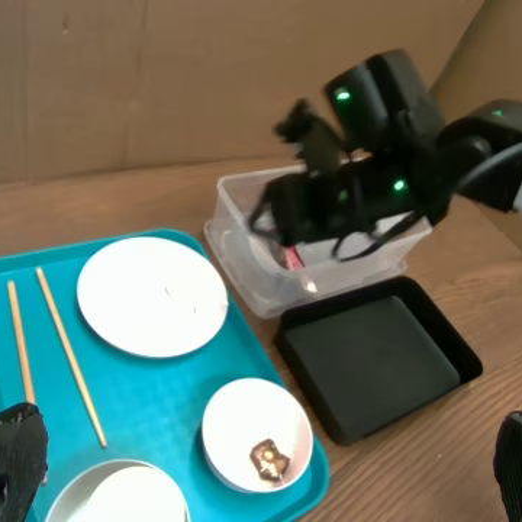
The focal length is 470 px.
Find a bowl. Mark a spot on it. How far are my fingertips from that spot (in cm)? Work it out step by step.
Where the fingertips would meet: pixel (267, 428), depth ≈ 9.5 cm
Bowl: pixel (253, 413), depth ≈ 52.8 cm
Forward = object depth - fingertip depth = 52.8 - 9.5 = 43.3 cm
Right of the fingertips ≈ -2.0 cm
Down from the fingertips ≈ 13.7 cm
Total distance = √(forward² + right² + down²) = √(43.3² + (-2.0)² + 13.7²) = 45.5 cm
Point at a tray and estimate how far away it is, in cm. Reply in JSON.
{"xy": [150, 393], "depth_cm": 52.8}
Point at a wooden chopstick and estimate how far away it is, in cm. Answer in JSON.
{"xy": [41, 274], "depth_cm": 58.0}
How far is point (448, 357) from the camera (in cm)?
71.3
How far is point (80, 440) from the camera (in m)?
0.473
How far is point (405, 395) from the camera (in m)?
0.642
